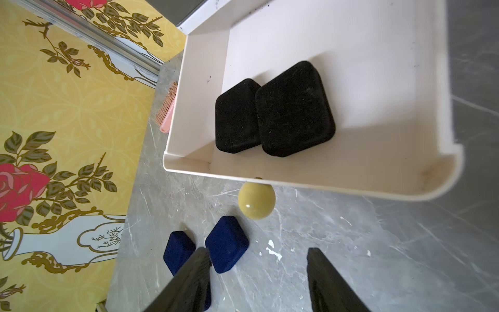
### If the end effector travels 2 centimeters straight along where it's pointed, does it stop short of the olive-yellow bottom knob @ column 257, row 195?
Yes.

